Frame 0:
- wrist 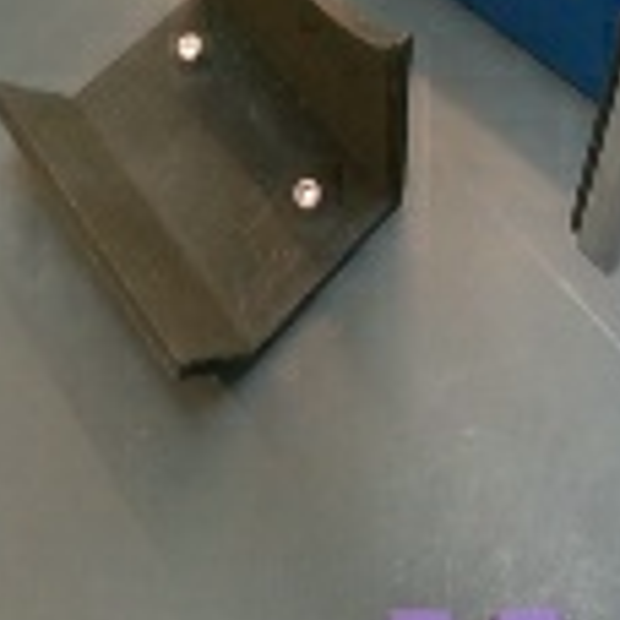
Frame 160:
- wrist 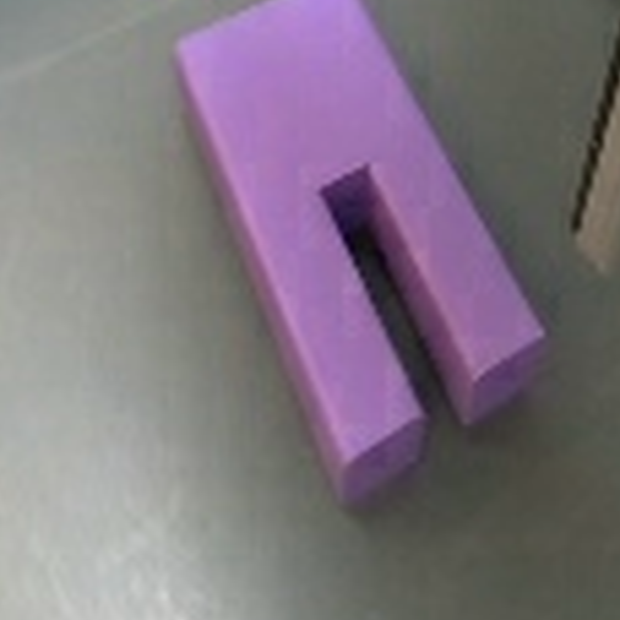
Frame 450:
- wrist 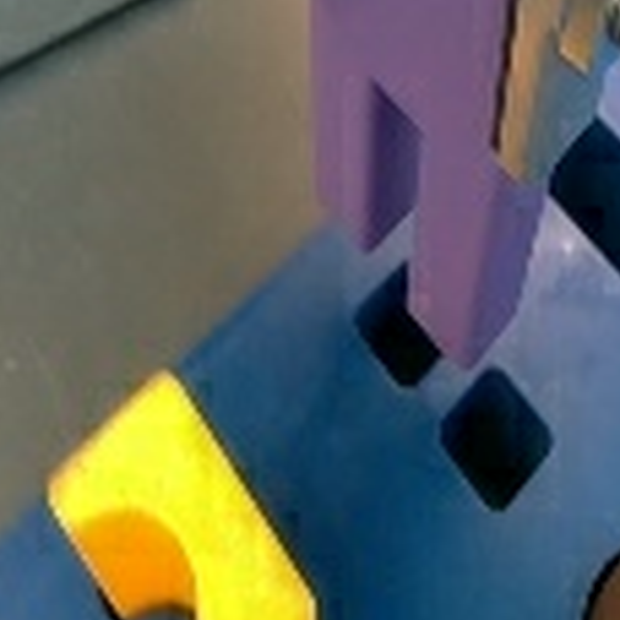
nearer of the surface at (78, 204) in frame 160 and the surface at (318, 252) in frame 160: surface at (318, 252) in frame 160
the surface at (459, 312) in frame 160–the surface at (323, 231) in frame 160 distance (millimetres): 35
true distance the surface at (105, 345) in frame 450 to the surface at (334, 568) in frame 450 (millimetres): 114
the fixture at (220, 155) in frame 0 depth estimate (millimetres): 340
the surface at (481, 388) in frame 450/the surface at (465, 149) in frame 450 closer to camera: surface at (465, 149) in frame 450
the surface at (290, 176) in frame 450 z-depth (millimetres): 311
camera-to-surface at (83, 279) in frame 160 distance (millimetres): 222
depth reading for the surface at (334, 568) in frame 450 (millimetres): 211
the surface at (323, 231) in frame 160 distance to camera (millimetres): 204
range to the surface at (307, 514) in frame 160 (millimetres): 199
